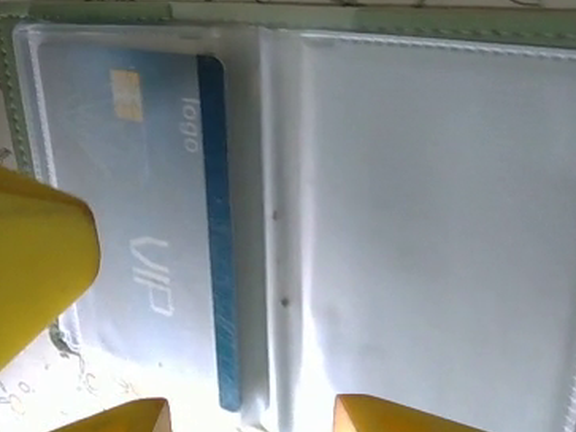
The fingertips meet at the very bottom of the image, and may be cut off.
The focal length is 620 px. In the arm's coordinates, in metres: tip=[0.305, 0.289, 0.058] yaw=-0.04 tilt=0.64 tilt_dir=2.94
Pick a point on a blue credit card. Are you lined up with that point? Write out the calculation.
Blue credit card: pixel (137, 118)
Where the gripper would land if it went straight down: (362, 318)
Offset right in the picture ~ -0.053 m
Offset up in the picture ~ 0.035 m
Picture right, in the arm's axes = (cos(yaw), sin(yaw)) = (cos(-0.04), sin(-0.04)) = (0.999, -0.040)
Picture up, in the arm's axes = (-sin(yaw), cos(yaw)) = (0.040, 0.999)
Move = offset right * picture right + offset up * picture up = -0.053 * (0.999, -0.040) + 0.035 * (0.040, 0.999) = (-0.052, 0.037) m
New position = tip + move = (0.305, 0.289) + (-0.052, 0.037) = (0.253, 0.326) m
Length of the move = sqrt((-0.052)**2 + 0.037**2) = 0.064 m
Lined up (within 0.02 m)? 0.064 >= 0.02, so no
